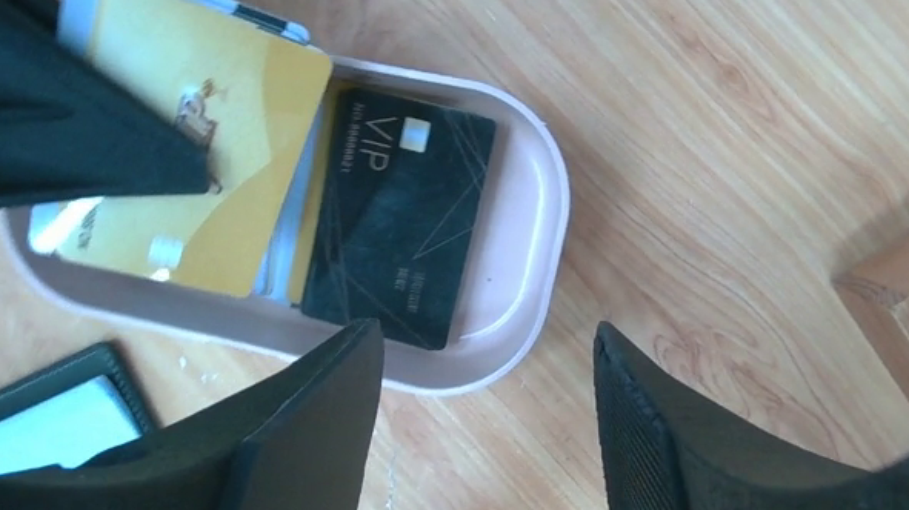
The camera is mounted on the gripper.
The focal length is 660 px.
* **end effector to the pinkish oval plastic tray at (520, 228) axial:** 80 mm
* **gripper tip distance to the gold credit card at (222, 76):** 96 mm
* **L/R of the pinkish oval plastic tray at (520, 228) w.r.t. gripper:** right
